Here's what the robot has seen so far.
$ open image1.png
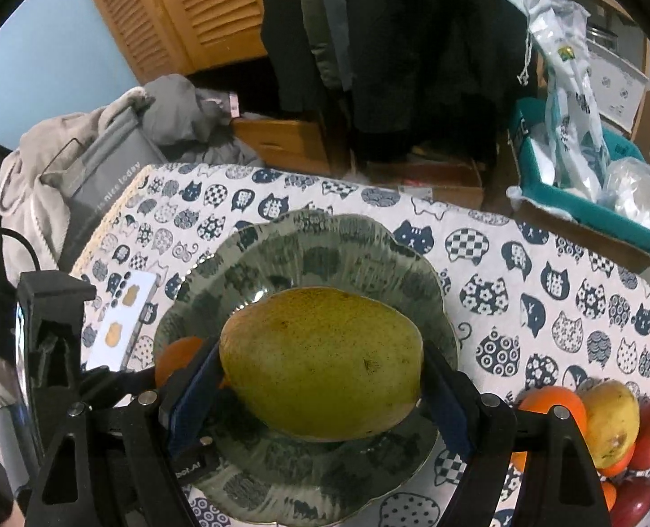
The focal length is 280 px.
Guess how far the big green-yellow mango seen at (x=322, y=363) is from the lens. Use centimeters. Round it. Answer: 8
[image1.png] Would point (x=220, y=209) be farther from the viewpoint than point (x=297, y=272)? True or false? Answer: True
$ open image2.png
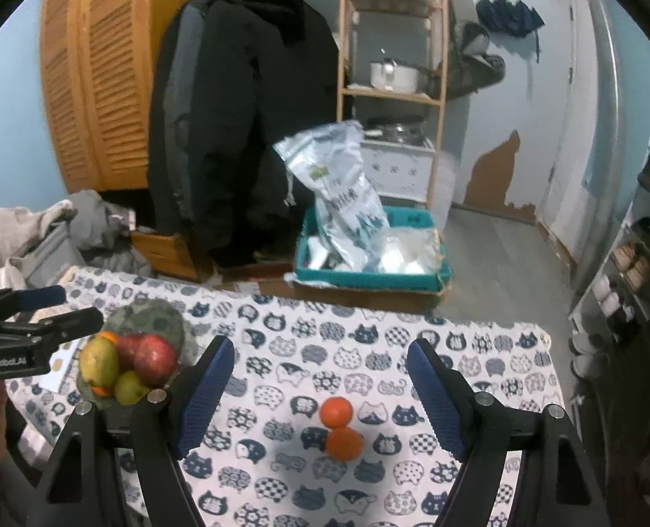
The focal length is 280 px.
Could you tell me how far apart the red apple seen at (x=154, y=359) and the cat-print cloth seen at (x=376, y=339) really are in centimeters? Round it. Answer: 34
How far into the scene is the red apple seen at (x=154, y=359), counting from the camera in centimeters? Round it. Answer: 31
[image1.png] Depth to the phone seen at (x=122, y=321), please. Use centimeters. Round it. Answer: 28
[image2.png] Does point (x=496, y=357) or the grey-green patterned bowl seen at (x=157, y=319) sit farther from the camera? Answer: grey-green patterned bowl seen at (x=157, y=319)
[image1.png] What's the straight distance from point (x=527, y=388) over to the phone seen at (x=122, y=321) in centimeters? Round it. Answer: 43
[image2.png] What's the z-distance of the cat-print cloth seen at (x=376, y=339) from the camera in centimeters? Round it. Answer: 43
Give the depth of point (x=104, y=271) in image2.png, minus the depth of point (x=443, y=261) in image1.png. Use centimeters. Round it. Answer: 31
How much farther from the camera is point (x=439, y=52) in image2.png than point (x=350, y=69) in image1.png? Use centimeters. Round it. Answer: 33
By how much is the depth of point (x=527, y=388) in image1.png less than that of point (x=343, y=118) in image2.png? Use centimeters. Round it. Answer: 60
